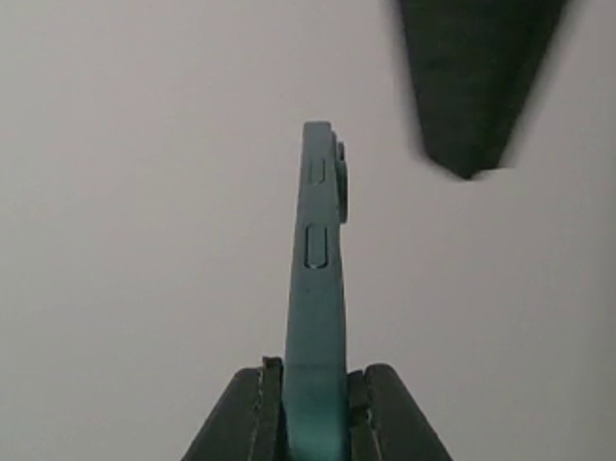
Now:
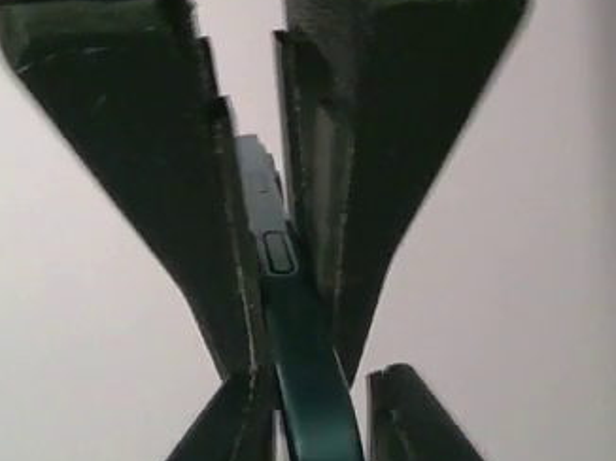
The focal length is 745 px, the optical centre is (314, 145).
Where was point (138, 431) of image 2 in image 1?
[167, 394]
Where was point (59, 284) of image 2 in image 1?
[119, 230]
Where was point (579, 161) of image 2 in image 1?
out of view
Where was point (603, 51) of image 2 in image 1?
out of view
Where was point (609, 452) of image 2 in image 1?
out of view
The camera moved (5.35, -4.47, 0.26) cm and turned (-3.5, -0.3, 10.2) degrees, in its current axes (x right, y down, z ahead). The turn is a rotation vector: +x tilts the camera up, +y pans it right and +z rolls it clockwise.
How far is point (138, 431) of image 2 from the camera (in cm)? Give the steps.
Match in image 1: (167, 394)
Lens distortion: small
Corrected for the turn = (167, 394) rotated by (3.5, 0.3, -10.2) degrees = (215, 366)
Disparity in x = 215 - 138 = 77 px
Pixels from centre = 215 - 314 = -99 px
Depth = (focal length * move right - pixels from centre * move ahead) / disparity = (745 * 5.35 - (-99) * 0.26) / 77 = (3985.75 - (-25.74)) / 77 = 4011.49 / 77 = 52.1 cm
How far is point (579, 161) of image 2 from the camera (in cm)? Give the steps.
Match in image 1: out of view, so can't triangulate
Estimated depth: about 49.8 cm
